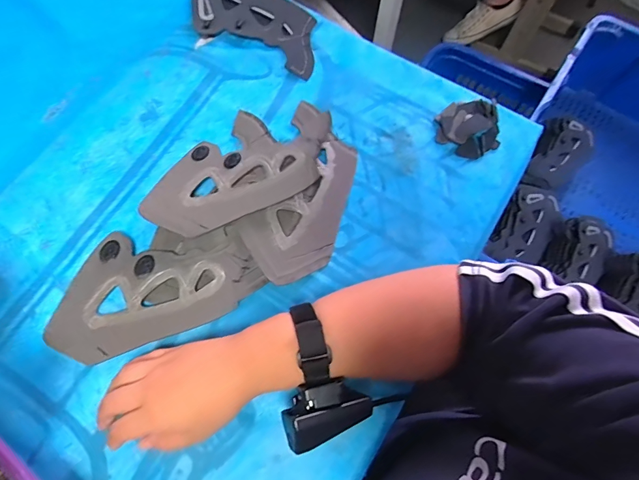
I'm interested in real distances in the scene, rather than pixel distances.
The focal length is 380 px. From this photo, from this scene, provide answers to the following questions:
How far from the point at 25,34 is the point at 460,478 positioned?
0.72m

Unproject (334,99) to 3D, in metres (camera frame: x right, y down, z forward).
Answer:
(0.018, -0.174, 0.474)

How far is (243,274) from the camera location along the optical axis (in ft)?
1.26

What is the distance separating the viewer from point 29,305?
385mm

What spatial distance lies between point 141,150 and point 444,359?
0.40 m

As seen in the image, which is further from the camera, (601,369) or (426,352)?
(426,352)

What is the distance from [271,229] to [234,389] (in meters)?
0.16

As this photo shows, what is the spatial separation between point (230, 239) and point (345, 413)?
0.20 meters

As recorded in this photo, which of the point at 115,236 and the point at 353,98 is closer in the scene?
the point at 115,236

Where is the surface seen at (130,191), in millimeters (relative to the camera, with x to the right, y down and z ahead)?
(-213, -55, 431)

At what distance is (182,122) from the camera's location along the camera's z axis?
46.6 centimetres

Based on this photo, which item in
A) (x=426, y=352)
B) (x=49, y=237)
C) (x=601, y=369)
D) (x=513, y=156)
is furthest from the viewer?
(x=513, y=156)

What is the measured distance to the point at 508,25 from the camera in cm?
139.1

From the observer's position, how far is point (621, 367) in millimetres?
234

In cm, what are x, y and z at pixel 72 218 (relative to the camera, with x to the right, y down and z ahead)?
(-26.7, -2.3, 41.6)

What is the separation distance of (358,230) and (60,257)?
316 mm

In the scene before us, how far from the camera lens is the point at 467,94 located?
0.48m

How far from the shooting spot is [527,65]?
153.1 cm

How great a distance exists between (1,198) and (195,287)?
0.25 metres

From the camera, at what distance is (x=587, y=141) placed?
883 mm

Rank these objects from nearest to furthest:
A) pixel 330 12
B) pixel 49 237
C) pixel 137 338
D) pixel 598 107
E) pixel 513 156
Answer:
pixel 137 338
pixel 49 237
pixel 513 156
pixel 598 107
pixel 330 12

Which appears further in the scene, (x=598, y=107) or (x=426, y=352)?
(x=598, y=107)

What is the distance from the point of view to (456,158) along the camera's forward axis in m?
0.45
